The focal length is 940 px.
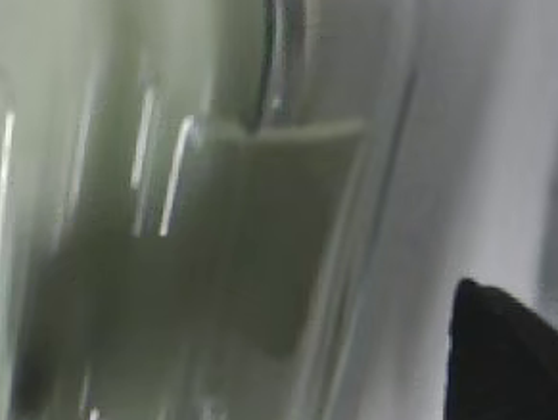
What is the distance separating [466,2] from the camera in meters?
0.135

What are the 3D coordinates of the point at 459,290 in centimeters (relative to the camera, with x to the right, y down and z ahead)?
(2.2, 1.0, 11.9)

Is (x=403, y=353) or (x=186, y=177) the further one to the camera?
(x=403, y=353)

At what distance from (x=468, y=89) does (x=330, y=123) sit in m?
0.036

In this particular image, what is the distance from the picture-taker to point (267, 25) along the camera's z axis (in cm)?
9.7

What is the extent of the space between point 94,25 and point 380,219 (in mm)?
66

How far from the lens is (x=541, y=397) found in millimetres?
95

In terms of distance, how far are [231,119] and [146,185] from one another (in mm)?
12

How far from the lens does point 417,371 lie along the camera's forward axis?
0.494ft

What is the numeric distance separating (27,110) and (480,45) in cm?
6.4

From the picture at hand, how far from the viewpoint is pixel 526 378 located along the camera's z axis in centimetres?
9.8

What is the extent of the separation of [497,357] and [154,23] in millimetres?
51

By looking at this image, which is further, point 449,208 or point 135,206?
point 449,208

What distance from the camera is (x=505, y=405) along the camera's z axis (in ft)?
0.340

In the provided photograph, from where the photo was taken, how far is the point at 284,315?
116 mm

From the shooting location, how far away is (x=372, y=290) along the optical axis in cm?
15.5

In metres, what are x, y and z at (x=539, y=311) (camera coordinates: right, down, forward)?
(0.036, 0.014, 0.134)

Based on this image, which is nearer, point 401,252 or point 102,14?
point 102,14

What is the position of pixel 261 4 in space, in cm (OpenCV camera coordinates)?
(-0.2, -2.1, 9.6)

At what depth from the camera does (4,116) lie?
116 millimetres
